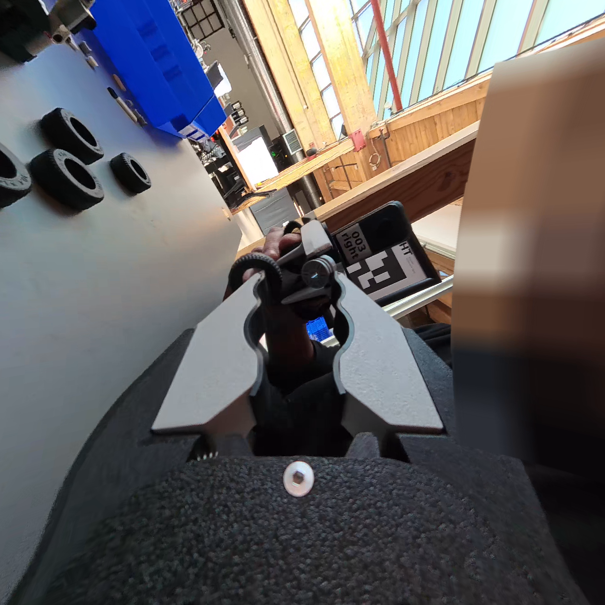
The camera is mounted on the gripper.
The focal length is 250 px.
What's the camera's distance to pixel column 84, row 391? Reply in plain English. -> Along the camera's viewing axis, pixel column 84, row 391 is 0.103 meters out.
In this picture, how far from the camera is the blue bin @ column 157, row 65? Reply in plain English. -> The range from the camera to the blue bin @ column 157, row 65 is 0.339 meters.
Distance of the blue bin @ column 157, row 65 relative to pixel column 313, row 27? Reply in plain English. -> The straight-line distance between pixel column 313, row 27 and the blue bin @ column 157, row 65 is 5.820 meters.
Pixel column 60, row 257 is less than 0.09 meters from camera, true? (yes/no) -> No
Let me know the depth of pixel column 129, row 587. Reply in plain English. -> Relative to the camera, pixel column 129, row 587 sits at a depth of 0.038 meters.
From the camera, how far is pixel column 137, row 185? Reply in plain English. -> The range from the camera to pixel column 137, row 185 is 0.215 meters.
